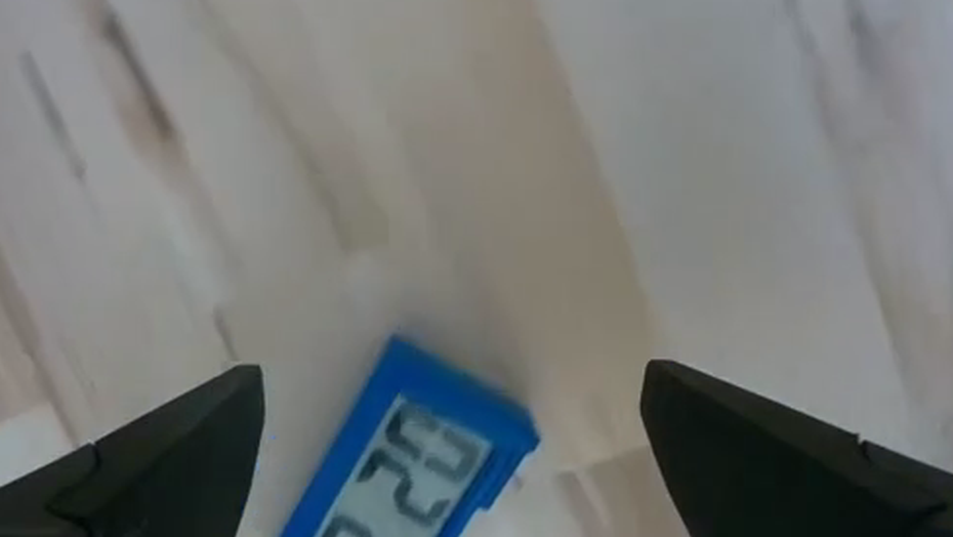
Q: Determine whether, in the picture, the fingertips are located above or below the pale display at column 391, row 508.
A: In the picture, the fingertips are above the pale display at column 391, row 508.
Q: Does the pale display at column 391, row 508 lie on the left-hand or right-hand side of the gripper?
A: The answer is left.
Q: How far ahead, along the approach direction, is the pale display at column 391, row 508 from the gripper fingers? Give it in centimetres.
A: The pale display at column 391, row 508 is 1.1 cm ahead.
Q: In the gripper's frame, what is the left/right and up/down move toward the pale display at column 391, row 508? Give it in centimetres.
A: Move 1.3 cm left and 3.4 cm down.
